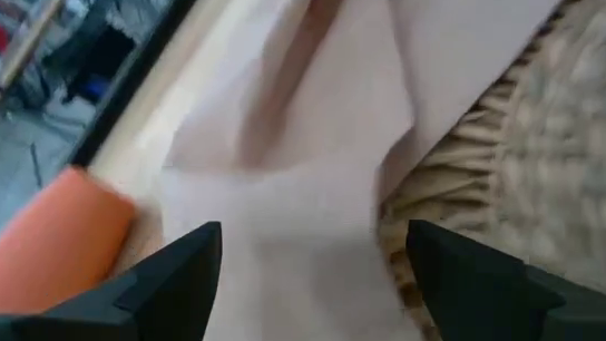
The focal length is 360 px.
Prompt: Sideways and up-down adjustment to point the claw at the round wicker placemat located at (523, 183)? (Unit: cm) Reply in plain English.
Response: Needs 6.6 cm right and 1.4 cm up to point at the round wicker placemat.

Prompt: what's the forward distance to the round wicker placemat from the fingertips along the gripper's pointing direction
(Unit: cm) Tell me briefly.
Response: 1.0 cm ahead.

